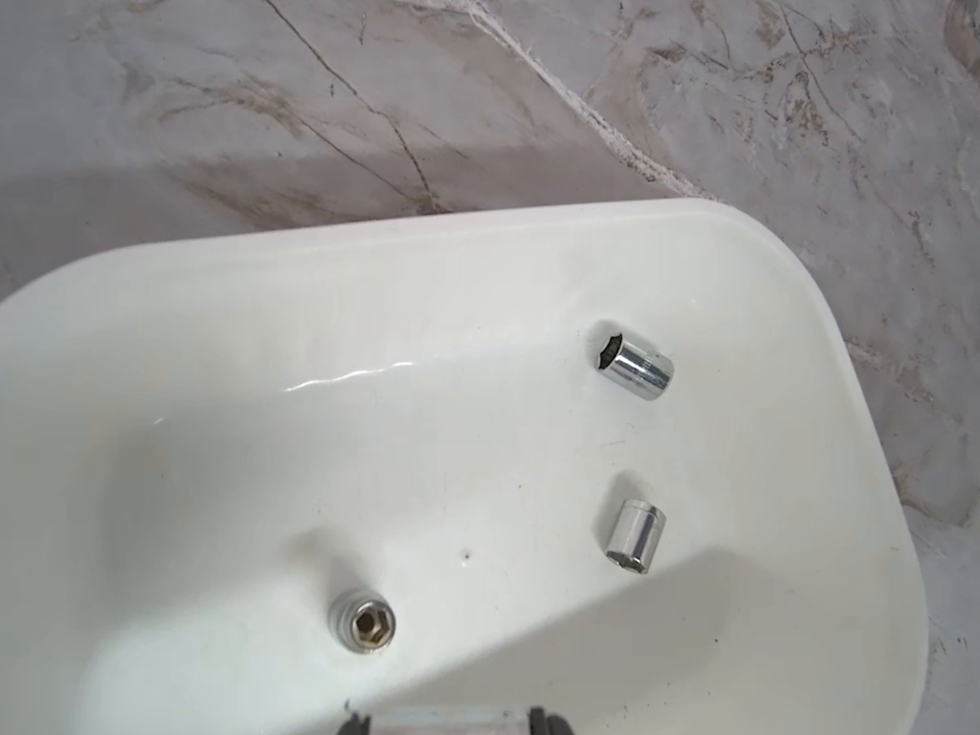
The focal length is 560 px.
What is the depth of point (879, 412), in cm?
28.4
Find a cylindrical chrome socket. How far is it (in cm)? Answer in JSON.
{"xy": [638, 526], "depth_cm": 20.0}
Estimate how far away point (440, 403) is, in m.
0.196
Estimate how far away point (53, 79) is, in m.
0.176
